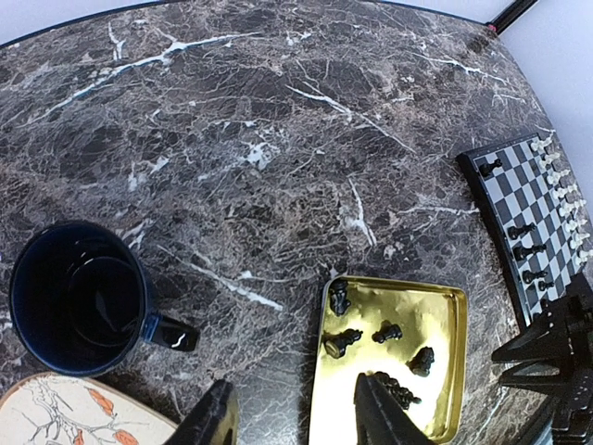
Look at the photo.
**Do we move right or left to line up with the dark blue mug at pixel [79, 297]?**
Left

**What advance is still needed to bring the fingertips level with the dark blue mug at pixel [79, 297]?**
105 mm

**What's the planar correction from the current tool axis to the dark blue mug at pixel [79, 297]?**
Left by 169 mm, down by 52 mm

